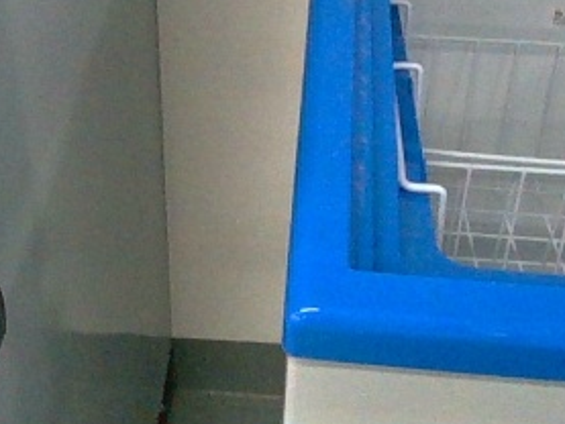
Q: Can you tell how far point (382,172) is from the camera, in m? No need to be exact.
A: Roughly 0.37 m.
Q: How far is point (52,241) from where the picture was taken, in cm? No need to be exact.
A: Roughly 53 cm from the viewpoint.
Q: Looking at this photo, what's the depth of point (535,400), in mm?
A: Somewhere near 305 mm.
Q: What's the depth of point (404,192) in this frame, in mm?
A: Point (404,192) sits about 394 mm away.
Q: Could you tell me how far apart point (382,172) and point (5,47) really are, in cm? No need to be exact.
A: Just about 20 cm.
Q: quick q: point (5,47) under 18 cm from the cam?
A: no
